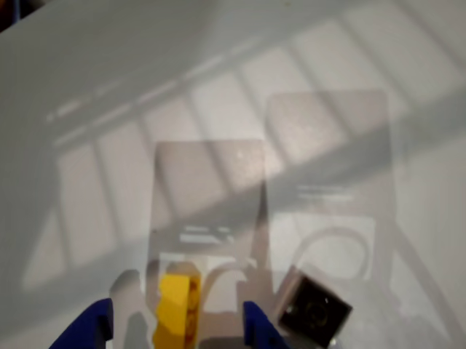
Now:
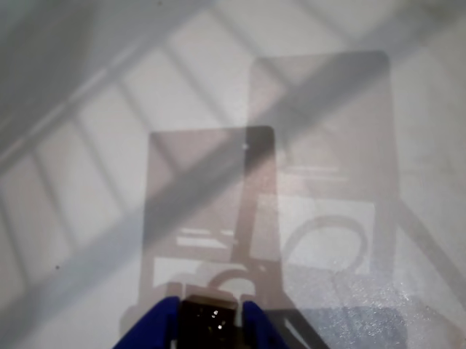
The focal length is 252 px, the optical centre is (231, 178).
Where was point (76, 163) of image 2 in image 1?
[183, 137]
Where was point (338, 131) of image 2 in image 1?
[454, 155]
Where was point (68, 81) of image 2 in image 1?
[183, 60]
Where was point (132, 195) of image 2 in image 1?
[237, 176]
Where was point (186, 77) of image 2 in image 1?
[306, 78]
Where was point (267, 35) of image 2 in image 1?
[393, 57]
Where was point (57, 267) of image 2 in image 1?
[149, 228]
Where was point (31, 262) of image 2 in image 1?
[121, 220]
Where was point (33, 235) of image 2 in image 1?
[127, 195]
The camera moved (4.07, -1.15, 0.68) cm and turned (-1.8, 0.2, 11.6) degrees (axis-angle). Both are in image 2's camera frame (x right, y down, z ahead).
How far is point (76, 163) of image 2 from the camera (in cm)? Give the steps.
Same point in image 1: (183, 137)
Lens distortion: small
With the camera's turn undone = (183, 137) rotated by (1.8, -0.2, -11.6) degrees = (174, 140)
Disparity in x = 174 - 76 = 98 px
Pixels from centre = 174 - 231 = -57 px
Depth = (focal length × move right - pixels from centre × move ahead) / disparity = (252 × 4.07 - (-57) × 0.68) / 98 = (1025.64 - (-38.76)) / 98 = 1064.4 / 98 = 10.9 cm
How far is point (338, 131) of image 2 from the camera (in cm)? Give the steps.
Same point in image 1: (454, 155)
Lens distortion: small
With the camera's turn undone = (454, 155) rotated by (1.8, -0.2, -11.6) degrees = (444, 103)
Disparity in x = 444 - 338 = 106 px
Pixels from centre = 444 - 231 = 213 px
Depth = (focal length × move right - pixels from centre × move ahead) / disparity = (252 × 4.07 - 213 × 0.68) / 106 = (1025.64 - 144.84) / 106 = 880.8 / 106 = 8.3 cm
